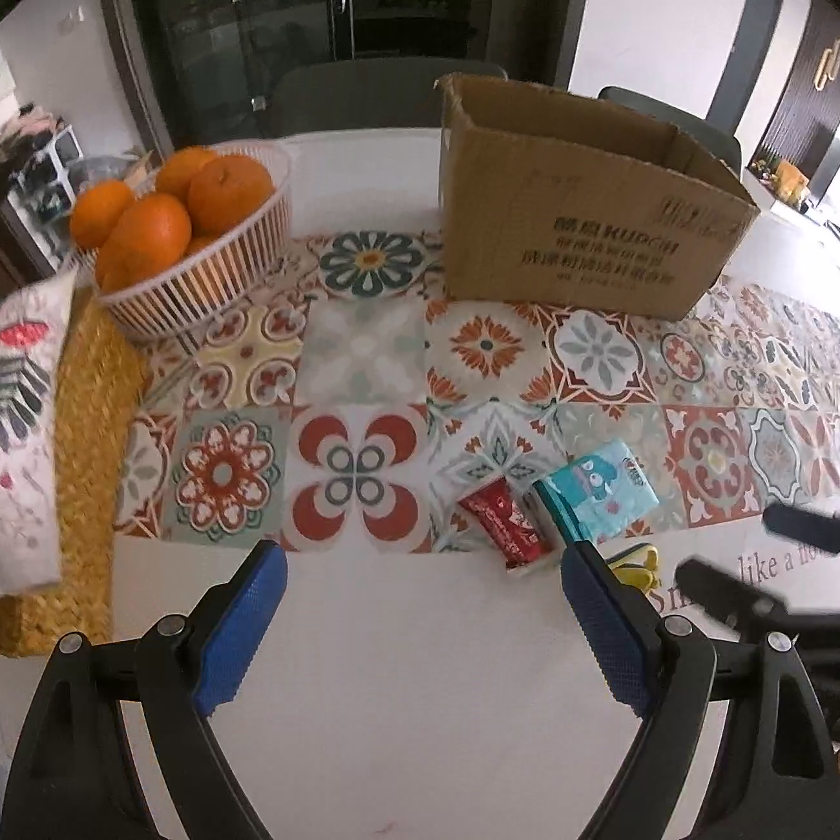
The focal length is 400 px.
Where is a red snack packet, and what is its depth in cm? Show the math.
Location: (494, 506)
Endpoints: (479, 487), (529, 564)
Size in pixels = √((529 - 479)² + (564 - 487)²) = 92 px
Actual size ≈ 5.4 cm
Depth = focal length × actual size / size in pixels = 400 × 5.4 / 92 = 23.5 cm
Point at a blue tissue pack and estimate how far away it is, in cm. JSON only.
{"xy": [602, 491], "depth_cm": 21.6}
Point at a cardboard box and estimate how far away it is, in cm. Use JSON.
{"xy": [570, 199], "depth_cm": 20.7}
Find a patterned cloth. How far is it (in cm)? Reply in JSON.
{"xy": [358, 400], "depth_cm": 26.7}
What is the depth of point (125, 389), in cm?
24.4
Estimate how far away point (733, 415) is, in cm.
27.3
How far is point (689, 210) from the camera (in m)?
0.194
